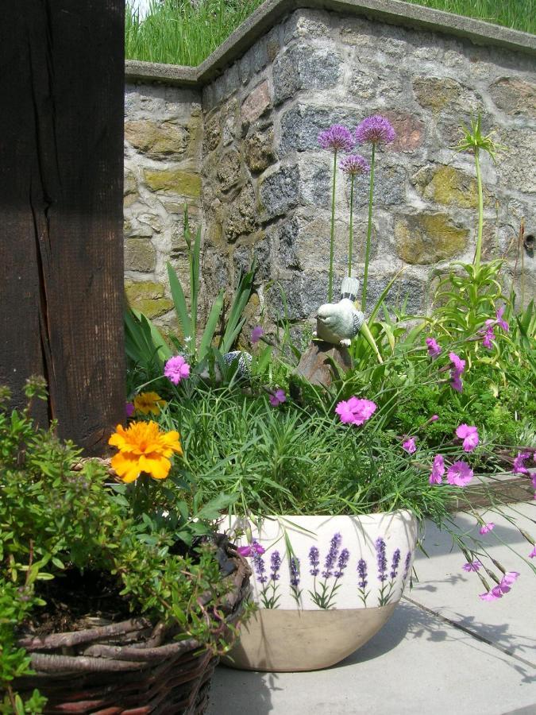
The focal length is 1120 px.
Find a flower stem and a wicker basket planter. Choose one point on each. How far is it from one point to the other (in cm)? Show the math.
Flower stem: at (368, 235), depth ≈ 298.9 cm
Wicker basket planter: at (127, 666), depth ≈ 136.1 cm
Gap across the image ≈ 82.8 cm
Depth gap = 298.9 − 136.1 = 162.8 cm
Distance = √(gap across the image² + depth gap²) = √(82.8² + 162.8²) = 182.6 cm
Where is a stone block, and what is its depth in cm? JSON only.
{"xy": [428, 238], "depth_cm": 344.9}
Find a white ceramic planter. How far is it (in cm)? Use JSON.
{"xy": [321, 587], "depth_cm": 172.2}
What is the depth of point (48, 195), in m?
1.620
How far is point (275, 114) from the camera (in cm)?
333.6
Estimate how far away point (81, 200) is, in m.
1.638
